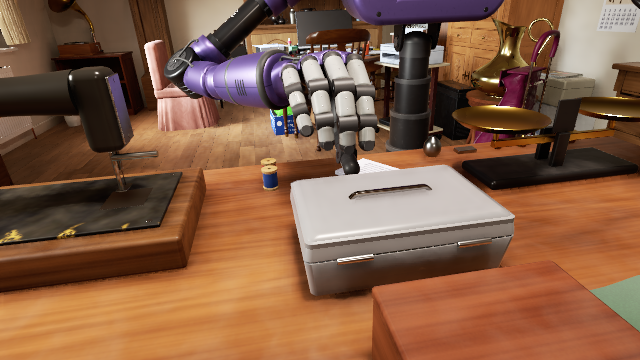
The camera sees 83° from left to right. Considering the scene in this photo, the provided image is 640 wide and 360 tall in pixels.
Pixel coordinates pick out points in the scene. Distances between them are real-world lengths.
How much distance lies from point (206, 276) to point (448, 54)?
3.969m

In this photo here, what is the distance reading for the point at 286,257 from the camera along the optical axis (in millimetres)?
491

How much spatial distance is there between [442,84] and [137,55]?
3.814 metres

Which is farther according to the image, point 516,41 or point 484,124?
point 516,41

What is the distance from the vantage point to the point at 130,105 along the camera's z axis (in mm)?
4722

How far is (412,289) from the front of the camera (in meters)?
0.306

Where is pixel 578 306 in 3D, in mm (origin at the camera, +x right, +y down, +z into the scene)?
(200, 98, 282)

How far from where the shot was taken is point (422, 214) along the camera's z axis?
420mm

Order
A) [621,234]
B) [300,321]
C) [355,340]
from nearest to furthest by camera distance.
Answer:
[355,340] → [300,321] → [621,234]

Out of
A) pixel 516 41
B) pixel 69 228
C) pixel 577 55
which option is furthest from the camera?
pixel 577 55

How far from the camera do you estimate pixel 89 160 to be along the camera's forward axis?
313.4 centimetres

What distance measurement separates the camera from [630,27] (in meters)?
2.444

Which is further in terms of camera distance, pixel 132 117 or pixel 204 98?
pixel 132 117

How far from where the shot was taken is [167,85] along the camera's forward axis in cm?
381.2

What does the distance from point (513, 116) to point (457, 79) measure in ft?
10.947

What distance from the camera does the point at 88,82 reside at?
452mm

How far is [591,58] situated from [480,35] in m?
0.879

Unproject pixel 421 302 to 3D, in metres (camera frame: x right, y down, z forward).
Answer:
(0.081, 0.098, 0.292)

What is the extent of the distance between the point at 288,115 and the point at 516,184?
3021 millimetres

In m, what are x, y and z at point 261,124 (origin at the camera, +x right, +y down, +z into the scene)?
(-0.636, -0.603, 3.958)

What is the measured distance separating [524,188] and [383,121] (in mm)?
2812

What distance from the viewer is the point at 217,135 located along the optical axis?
11.984 ft

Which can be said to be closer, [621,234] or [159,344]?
[159,344]
